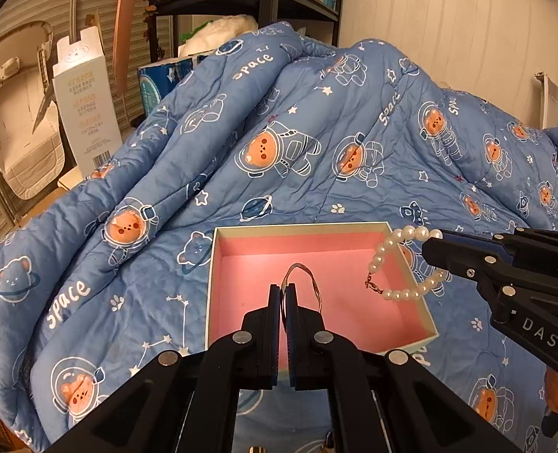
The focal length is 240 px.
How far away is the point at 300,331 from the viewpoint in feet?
0.273

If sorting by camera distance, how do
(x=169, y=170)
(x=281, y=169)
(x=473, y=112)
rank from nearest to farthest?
(x=169, y=170)
(x=281, y=169)
(x=473, y=112)

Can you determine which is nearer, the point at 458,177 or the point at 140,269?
the point at 140,269

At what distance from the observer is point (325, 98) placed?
11.28 inches

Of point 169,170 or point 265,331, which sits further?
point 169,170

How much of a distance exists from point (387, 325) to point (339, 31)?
137.7 centimetres

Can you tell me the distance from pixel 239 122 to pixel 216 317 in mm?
250

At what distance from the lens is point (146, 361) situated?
0.173 m

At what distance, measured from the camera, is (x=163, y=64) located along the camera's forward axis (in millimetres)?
350

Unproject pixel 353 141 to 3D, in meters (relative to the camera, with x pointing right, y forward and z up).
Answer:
(0.113, 0.335, 0.130)

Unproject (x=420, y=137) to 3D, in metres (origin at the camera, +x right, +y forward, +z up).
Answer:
(0.260, 0.362, 0.164)

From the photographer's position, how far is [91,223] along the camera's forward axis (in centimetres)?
21.4

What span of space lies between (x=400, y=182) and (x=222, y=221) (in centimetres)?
30.4

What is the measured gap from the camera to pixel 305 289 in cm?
25.3

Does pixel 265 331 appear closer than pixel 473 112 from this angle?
Yes

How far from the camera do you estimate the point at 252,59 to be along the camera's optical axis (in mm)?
313

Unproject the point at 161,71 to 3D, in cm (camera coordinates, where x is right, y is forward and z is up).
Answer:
(-23.6, 36.1, 30.9)

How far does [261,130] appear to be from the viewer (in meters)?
0.317

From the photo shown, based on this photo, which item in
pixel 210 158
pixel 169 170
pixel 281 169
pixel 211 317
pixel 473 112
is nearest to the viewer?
pixel 211 317

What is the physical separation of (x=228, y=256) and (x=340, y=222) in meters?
0.163

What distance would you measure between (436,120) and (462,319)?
1.126 ft

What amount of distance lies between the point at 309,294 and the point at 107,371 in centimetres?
23.0

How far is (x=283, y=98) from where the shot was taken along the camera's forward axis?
345 millimetres
